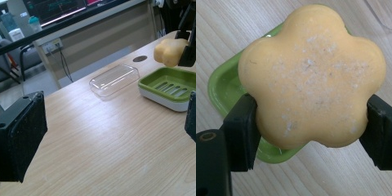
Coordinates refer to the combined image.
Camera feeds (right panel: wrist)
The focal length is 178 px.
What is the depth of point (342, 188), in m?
0.183
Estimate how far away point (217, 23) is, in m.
0.164
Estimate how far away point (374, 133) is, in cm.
7.9
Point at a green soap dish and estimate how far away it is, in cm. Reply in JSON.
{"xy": [220, 87], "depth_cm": 13.1}
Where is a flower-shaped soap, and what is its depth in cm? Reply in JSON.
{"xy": [313, 75], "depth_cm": 7.5}
